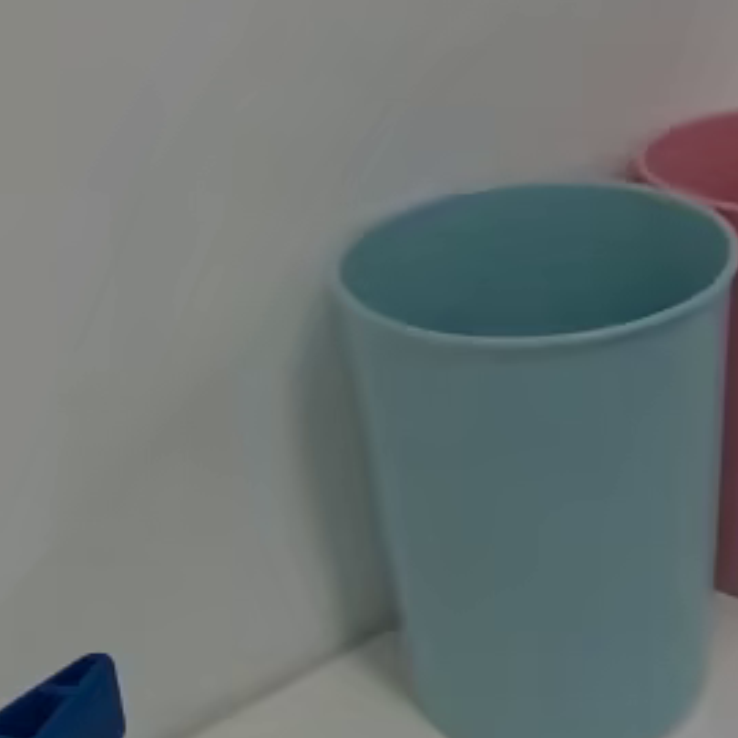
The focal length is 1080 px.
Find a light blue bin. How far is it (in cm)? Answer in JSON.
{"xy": [545, 419], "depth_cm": 38.9}
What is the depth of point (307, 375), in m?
0.488
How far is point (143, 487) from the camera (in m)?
0.454
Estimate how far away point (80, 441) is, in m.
0.430
